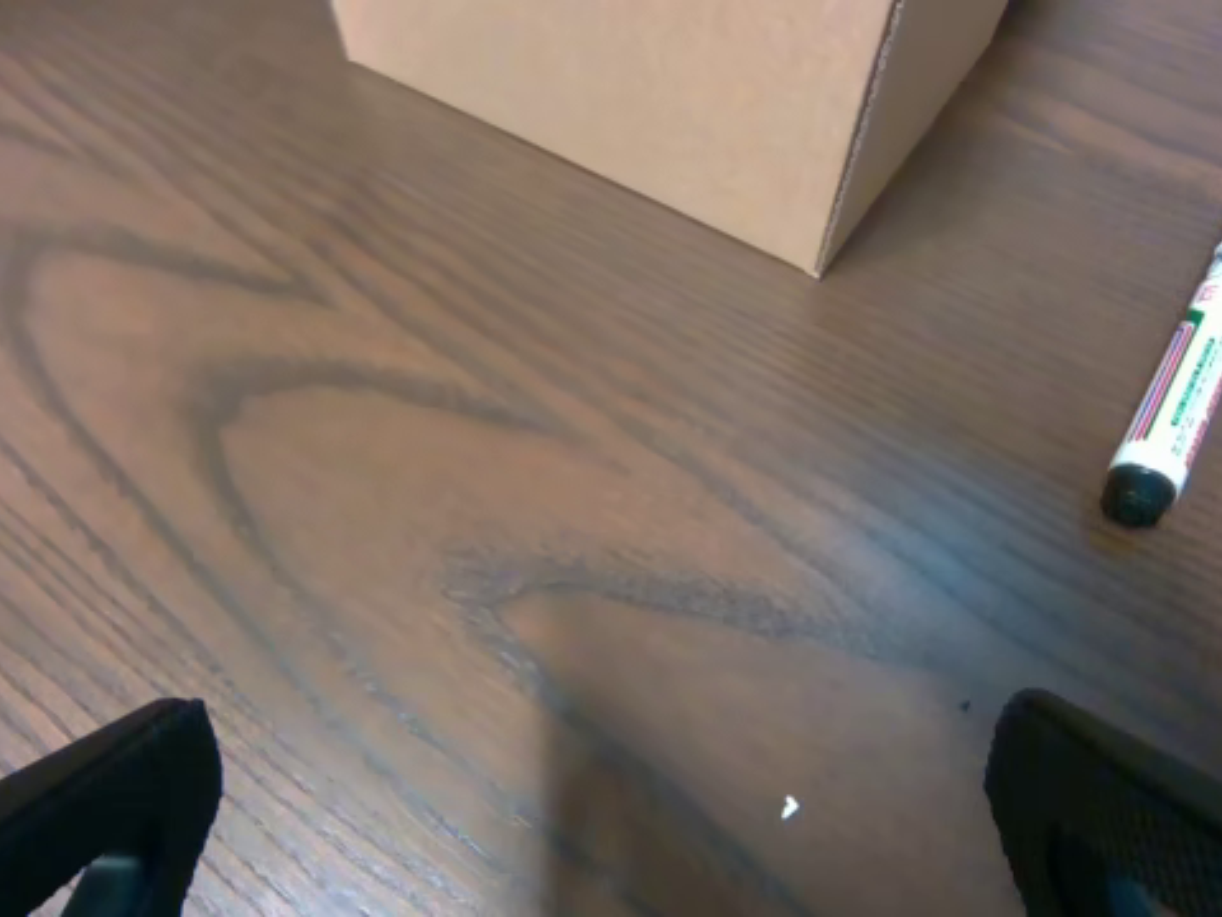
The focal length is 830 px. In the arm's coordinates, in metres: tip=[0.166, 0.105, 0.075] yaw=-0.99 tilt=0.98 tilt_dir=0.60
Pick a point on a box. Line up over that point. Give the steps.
Box: at (749, 105)
Where the gripper would land: (607, 846)
Gap right in the picture ≈ 0.037 m
Gap up in the picture ≈ 0.165 m
Picture right, in the arm's axes = (cos(yaw), sin(yaw)) = (cos(-0.99), sin(-0.99)) = (0.549, -0.836)
Picture up, in the arm's axes = (-sin(yaw), cos(yaw)) = (0.836, 0.549)
Move = gap right · picture right + gap up · picture up = 0.037 · (0.549, -0.836) + 0.165 · (0.836, 0.549) = (0.158, 0.060) m
New position = tip + move = (0.166, 0.105) + (0.158, 0.060) = (0.324, 0.165) m
Distance to move = √(0.158² + 0.060²) = 0.169 m
Lined up before moving (within 0.02 m)? 0.169 ≥ 0.02, so no
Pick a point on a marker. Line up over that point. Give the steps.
Marker: at (1151, 459)
Where the gripper would land: (607, 846)
Gap right in the picture ≈ 0.128 m
Gap up in the picture ≈ 0.081 m
Picture right, in the arm's axes = (cos(yaw), sin(yaw)) = (cos(-0.99), sin(-0.99)) = (0.549, -0.836)
Picture up, in the arm's axes = (-sin(yaw), cos(yaw)) = (0.836, 0.549)
Move = gap right · picture right + gap up · picture up = 0.128 · (0.549, -0.836) + 0.081 · (0.836, 0.549) = (0.138, -0.063) m
New position = tip + move = (0.166, 0.105) + (0.138, -0.063) = (0.304, 0.042) m
Distance to move = √(0.138² + (-0.063)²) = 0.152 m
Lined up before moving (within 0.02 m)? 0.152 ≥ 0.02, so no
